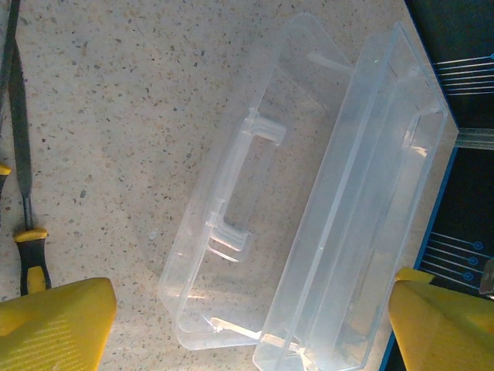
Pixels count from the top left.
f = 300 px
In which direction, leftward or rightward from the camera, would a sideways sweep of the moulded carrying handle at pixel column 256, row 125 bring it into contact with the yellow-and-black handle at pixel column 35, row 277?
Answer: Leftward
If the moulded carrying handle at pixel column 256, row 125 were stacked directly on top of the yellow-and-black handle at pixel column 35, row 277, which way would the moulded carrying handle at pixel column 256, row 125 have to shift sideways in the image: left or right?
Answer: Left
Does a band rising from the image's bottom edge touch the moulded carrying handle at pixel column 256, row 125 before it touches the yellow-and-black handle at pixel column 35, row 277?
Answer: No
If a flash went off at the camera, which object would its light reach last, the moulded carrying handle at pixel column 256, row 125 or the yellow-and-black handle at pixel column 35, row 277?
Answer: The moulded carrying handle
